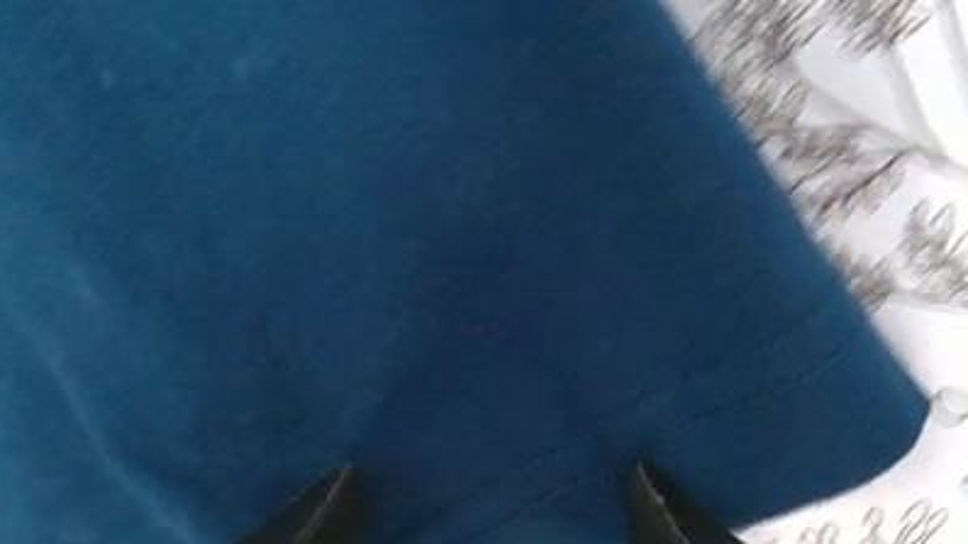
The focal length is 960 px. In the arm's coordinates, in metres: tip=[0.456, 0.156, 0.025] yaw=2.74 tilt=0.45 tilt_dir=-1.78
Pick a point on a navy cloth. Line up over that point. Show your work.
Navy cloth: at (210, 132)
Going straight down, the gripper lands at: (493, 476)
Gap right in the image: about -0.040 m
Gap up in the image: about 0.054 m
Image right, in the arm's axes = (cos(yaw), sin(yaw)) = (cos(2.74), sin(2.74)) = (-0.920, 0.391)
Image up, in the arm's axes = (-sin(yaw), cos(yaw)) = (-0.391, -0.920)
Move = gap right * image right + gap up * image up = -0.040 * (-0.920, 0.391) + 0.054 * (-0.391, -0.920) = (0.016, -0.065) m
Goal = tip + move = (0.456, 0.156) + (0.016, -0.065) = (0.472, 0.091) m
Length of the move = sqrt(0.016^2 + (-0.065)^2) = 0.067 m
Lined up before moving (within 0.02 m)? 0.067 >= 0.02, so no
